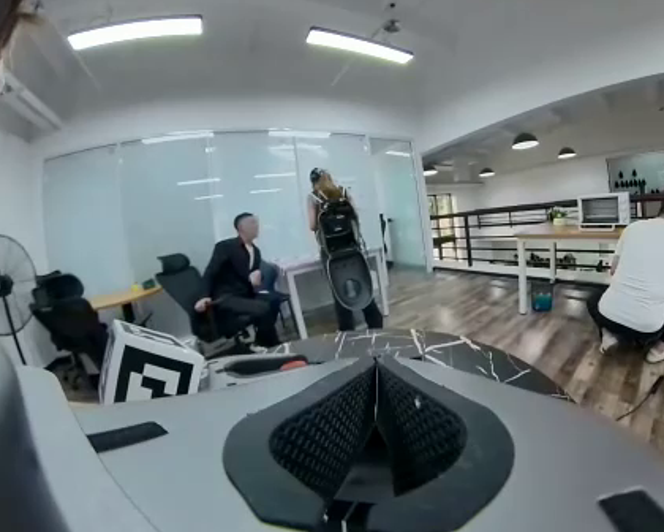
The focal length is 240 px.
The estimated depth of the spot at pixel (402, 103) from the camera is 3.40 m.
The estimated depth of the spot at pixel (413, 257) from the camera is 4.15 m.
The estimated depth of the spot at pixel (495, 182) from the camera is 4.50 m.
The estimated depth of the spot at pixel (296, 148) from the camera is 2.97 m.
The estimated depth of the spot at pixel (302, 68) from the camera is 2.80 m.
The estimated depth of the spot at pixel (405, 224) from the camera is 4.05 m.
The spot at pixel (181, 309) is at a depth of 2.67 m.
